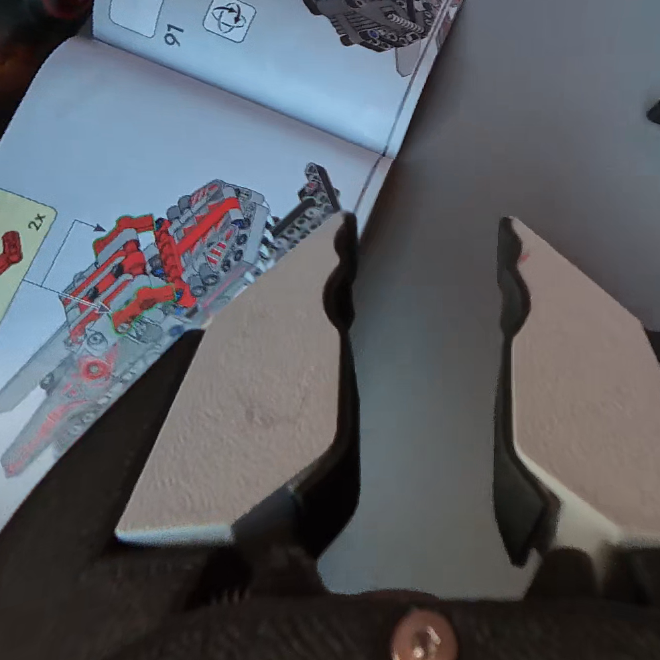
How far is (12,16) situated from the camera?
19.3cm

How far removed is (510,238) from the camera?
0.377 ft

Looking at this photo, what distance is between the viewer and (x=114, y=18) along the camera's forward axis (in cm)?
21.2

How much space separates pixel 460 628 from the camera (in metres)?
0.05

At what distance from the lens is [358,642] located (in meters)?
0.05

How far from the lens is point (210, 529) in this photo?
70 mm

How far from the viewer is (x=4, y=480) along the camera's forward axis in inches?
7.62
